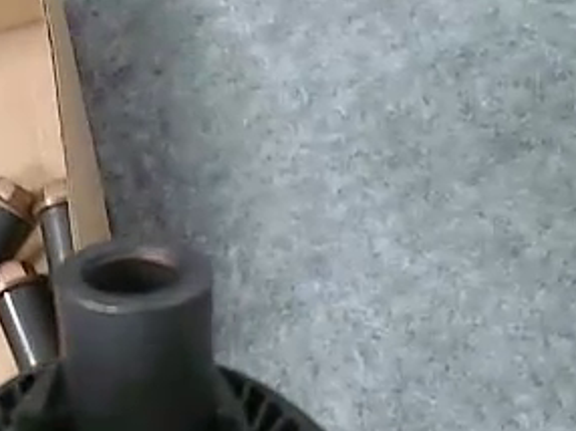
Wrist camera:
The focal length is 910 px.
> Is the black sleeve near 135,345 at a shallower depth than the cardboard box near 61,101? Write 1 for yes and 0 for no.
1
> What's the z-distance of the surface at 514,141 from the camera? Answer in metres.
0.299 m
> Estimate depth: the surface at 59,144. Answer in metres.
0.318 m
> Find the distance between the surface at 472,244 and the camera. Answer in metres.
0.289 m
